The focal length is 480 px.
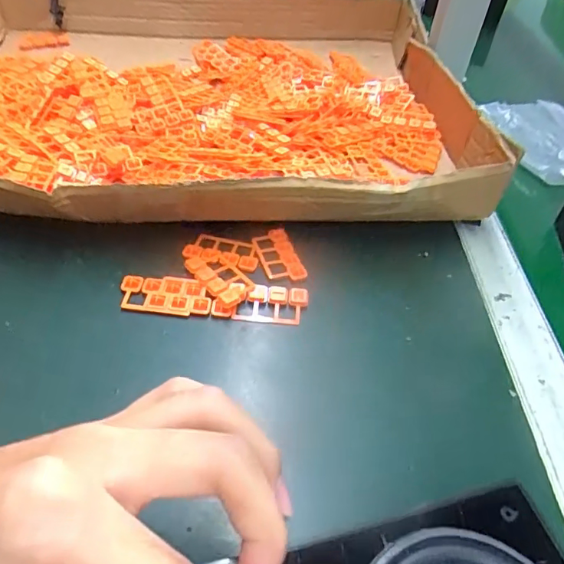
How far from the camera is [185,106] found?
1.532 ft

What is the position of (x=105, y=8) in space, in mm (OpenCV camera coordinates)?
(-223, -345, 603)

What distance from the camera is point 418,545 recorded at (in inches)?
6.34

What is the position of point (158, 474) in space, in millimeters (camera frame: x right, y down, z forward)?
(-35, 55, 136)

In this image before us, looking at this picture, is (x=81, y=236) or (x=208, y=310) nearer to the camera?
(x=208, y=310)

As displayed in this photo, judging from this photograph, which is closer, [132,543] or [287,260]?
[132,543]

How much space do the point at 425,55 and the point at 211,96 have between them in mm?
237

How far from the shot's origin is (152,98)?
1.526 ft

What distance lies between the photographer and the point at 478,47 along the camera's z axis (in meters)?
0.878

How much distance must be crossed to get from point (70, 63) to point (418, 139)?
35.8cm

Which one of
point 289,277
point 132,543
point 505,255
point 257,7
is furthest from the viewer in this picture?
point 257,7

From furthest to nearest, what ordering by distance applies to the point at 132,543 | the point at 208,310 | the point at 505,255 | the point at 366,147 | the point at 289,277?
the point at 366,147 > the point at 505,255 > the point at 289,277 > the point at 208,310 > the point at 132,543

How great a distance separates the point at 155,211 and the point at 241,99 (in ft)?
0.694

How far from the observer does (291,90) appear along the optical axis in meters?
0.520

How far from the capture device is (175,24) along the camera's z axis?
604mm

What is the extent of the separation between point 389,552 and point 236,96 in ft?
1.476

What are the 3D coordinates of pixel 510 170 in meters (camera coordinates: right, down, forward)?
(0.168, -0.082, 0.352)

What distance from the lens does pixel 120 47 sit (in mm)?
596

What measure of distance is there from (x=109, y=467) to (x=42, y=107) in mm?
395

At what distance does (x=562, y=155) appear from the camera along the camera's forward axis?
0.495 m

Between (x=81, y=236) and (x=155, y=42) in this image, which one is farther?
(x=155, y=42)

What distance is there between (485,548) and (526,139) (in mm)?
467

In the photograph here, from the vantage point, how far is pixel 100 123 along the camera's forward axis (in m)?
0.434
